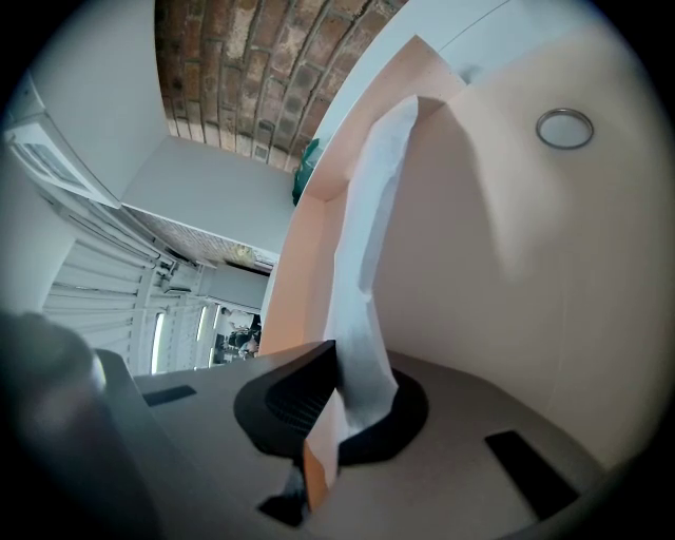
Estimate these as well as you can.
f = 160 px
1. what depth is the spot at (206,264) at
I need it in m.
About 2.494 m
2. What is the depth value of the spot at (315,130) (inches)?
About 13.3 in
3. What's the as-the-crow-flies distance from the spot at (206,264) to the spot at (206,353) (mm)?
About 2713 mm
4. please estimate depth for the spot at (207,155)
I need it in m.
About 0.302 m
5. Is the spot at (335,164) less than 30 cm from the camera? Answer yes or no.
Yes
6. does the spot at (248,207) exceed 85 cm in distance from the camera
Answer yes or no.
No
